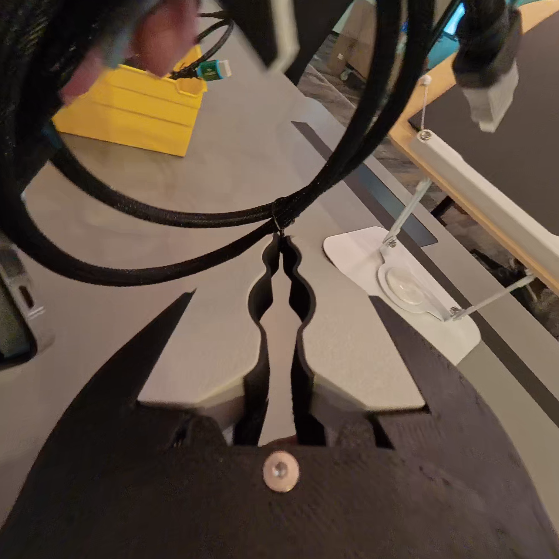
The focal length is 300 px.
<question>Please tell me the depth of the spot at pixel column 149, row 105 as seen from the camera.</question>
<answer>Approx. 34.7 centimetres</answer>
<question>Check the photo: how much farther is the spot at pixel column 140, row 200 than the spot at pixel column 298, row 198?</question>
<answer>Approx. 18.6 centimetres</answer>
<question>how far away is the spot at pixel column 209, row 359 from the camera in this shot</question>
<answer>Approx. 7.4 centimetres</answer>
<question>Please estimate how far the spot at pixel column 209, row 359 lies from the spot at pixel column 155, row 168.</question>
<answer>Approx. 38.1 centimetres</answer>
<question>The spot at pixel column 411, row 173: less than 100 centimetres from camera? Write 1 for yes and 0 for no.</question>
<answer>0</answer>
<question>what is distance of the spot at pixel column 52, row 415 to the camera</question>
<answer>Approx. 20.2 centimetres</answer>
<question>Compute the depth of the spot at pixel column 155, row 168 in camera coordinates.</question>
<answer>Approx. 38.5 centimetres</answer>
